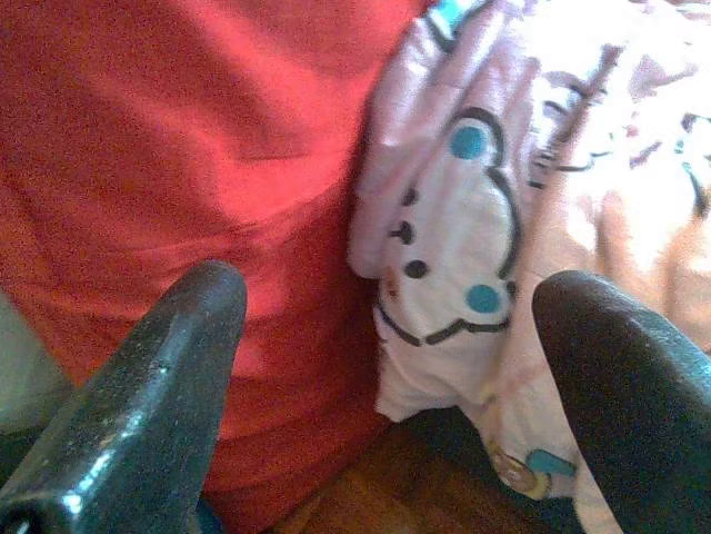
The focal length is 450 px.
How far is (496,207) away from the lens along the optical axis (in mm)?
373

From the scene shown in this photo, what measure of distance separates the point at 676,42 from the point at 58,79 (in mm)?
512

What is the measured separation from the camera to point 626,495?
70mm

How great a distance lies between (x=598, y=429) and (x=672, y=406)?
20 mm

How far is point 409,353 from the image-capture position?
44.7 centimetres

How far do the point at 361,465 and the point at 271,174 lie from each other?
52.0 centimetres

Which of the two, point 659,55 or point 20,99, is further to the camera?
point 659,55

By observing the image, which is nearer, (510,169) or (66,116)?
(66,116)

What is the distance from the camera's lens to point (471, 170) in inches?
14.83

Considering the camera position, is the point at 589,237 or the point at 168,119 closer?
the point at 168,119

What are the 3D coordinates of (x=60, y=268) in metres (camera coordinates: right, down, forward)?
(-0.170, 0.002, 0.259)

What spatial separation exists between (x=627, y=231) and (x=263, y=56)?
0.28 m

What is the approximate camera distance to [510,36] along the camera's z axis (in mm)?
379

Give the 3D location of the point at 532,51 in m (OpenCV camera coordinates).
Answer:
(0.149, -0.179, 0.375)

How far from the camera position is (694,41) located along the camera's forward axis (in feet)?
1.47

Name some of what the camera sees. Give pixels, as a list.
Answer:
- wooden floor (367,490)

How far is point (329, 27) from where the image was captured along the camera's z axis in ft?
0.83

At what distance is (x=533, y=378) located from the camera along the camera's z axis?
0.38 meters
